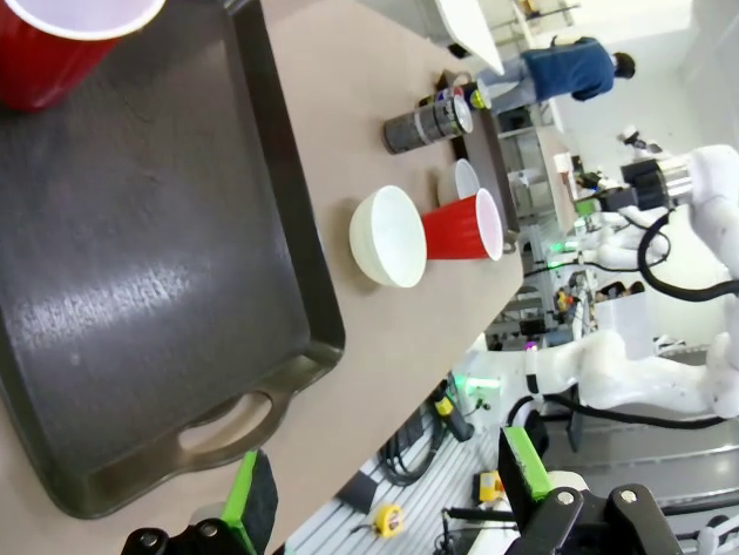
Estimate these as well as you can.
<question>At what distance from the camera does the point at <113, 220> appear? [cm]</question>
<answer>Looks like 24.6 cm.</answer>
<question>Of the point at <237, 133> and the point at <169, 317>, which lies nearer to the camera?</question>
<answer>The point at <169, 317>.</answer>
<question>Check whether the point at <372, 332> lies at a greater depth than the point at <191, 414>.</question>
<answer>Yes.</answer>
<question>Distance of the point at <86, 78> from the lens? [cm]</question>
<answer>The depth is 22.6 cm.</answer>
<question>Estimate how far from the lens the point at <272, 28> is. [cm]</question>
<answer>Somewhere near 39.5 cm.</answer>
